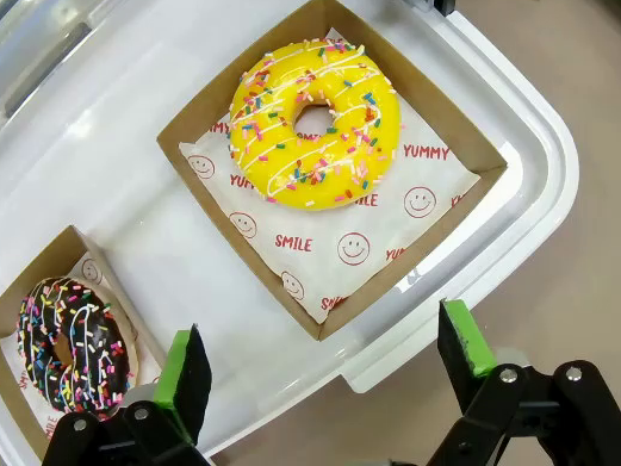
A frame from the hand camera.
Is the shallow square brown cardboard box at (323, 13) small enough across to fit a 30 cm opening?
yes
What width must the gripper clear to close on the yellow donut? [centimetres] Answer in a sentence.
The yellow donut measures 8.8 cm across.
